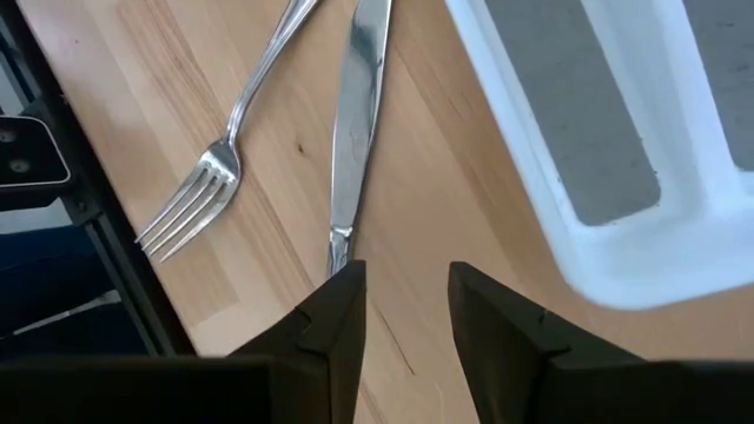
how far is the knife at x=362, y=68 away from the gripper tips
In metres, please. That's about 0.110 metres.
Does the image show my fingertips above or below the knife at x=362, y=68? The fingertips appear below the knife at x=362, y=68 in the image.
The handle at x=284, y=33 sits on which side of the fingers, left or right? Going by the photo, left.
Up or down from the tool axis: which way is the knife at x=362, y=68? Move the gripper up.
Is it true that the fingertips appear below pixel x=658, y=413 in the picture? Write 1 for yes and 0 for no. 0.
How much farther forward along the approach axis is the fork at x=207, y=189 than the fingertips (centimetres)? Approximately 10.3 centimetres.
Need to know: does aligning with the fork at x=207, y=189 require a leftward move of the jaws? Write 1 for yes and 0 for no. 1
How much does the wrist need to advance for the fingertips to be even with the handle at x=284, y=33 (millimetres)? Something like 108 millimetres.
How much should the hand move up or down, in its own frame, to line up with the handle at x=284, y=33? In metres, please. Move the gripper 0.072 metres up.
